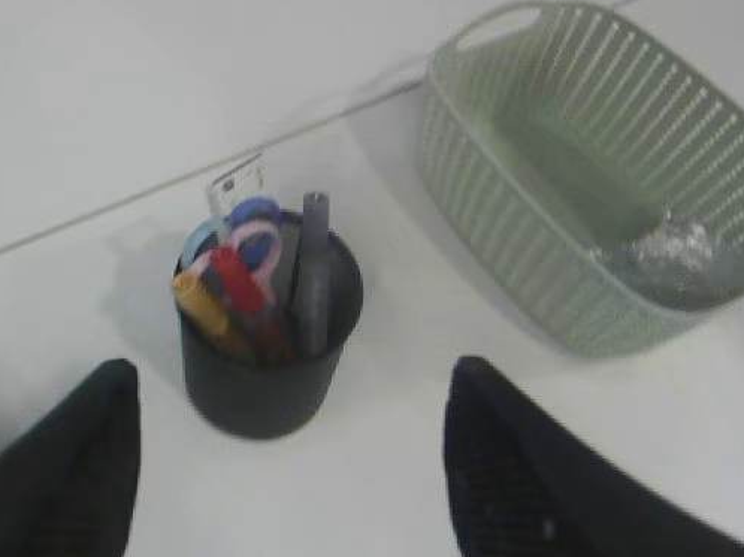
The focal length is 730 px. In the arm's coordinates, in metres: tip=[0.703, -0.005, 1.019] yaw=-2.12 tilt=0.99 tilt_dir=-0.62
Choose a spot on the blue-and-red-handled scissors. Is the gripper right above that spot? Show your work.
Blue-and-red-handled scissors: at (239, 256)
Spot straight below the gripper: below the image
Gap right in the image ≈ -0.004 m
Gap up in the image ≈ 0.124 m
Image right, in the arm's axes = (cos(yaw), sin(yaw)) = (cos(-2.12), sin(-2.12)) = (-0.522, -0.853)
Image up, in the arm's axes = (-sin(yaw), cos(yaw)) = (0.853, -0.522)
Move = gap right · image right + gap up · image up = -0.004 · (-0.522, -0.853) + 0.124 · (0.853, -0.522) = (0.108, -0.061) m
Goal = tip + move = (0.703, -0.005) + (0.108, -0.061) = (0.811, -0.066) m
Distance to move = √(0.108² + (-0.061)²) = 0.124 m
Lined up (within 0.02 m)? 0.124 ≥ 0.02, so no
